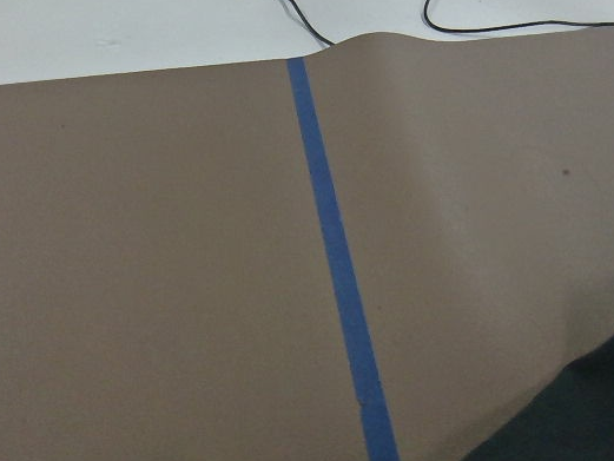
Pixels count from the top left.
Operator: Please tell me whether point (502,199) or point (305,92) is farther from the camera.
Robot: point (305,92)
Operator: Please tell me whether point (19,26) or point (185,171) is farther from the camera.
Robot: point (19,26)
Operator: Please tell me whether point (467,276) or point (90,118) is farther from the camera.
Robot: point (90,118)
Operator: Camera distance of point (206,87)? I need it in centimetres. Write numbers in words.
Robot: thirty-one centimetres
Operator: Please estimate how far point (19,26) lies from point (467,276). I need it in centimetres. Write numbers in words.
Robot: fifty-two centimetres
Operator: If I drew a straight line from point (185,171) to point (305,92), how long would it be? I need it in centimetres. Write numbers in words.
Robot: eight centimetres
Operator: Point (206,87) and point (90,118): distance? I need it in centimetres. Write numbers in words.
Robot: seven centimetres
